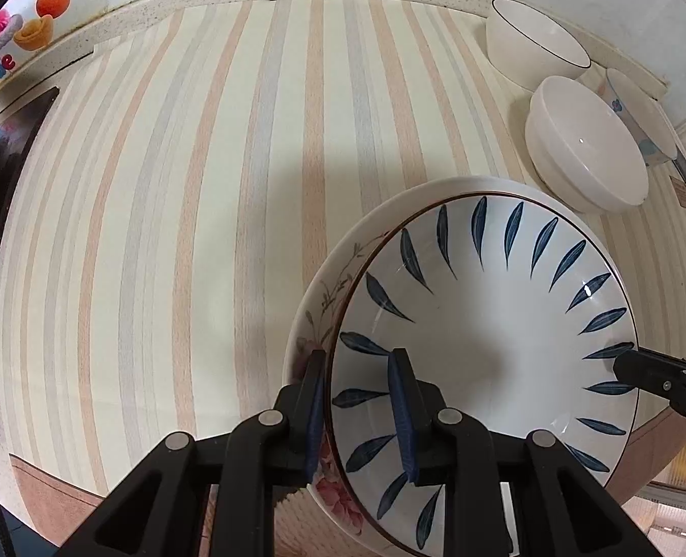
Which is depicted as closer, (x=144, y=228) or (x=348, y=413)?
(x=348, y=413)

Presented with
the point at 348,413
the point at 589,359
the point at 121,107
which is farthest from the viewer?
the point at 121,107

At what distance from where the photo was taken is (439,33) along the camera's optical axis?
0.231 meters

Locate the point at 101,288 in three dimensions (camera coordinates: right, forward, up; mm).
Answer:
(-158, 158, -7)

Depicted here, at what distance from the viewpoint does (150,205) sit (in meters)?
0.173

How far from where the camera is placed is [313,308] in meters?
0.124

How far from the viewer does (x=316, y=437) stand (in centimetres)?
8.0

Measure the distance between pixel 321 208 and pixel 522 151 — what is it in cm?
16.6

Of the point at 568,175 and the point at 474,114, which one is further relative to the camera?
the point at 474,114

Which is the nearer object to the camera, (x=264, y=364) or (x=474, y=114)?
(x=264, y=364)

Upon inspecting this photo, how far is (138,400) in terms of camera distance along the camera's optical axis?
14.5cm

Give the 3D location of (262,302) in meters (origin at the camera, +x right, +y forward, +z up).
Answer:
(-0.043, 0.164, -0.013)

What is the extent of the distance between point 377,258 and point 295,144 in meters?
0.105

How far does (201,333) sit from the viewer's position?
15.8 cm

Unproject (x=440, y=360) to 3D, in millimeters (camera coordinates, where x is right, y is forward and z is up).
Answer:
(49, 147, -41)

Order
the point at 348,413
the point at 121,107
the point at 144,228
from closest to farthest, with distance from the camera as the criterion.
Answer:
the point at 348,413, the point at 144,228, the point at 121,107

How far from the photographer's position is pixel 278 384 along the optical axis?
15.4 centimetres

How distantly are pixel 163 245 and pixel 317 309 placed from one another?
0.371ft

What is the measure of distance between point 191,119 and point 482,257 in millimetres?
219

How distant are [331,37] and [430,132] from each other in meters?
0.137

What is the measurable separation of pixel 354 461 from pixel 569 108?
0.880 ft

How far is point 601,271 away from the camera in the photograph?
0.140 metres

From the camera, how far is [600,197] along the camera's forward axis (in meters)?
0.153
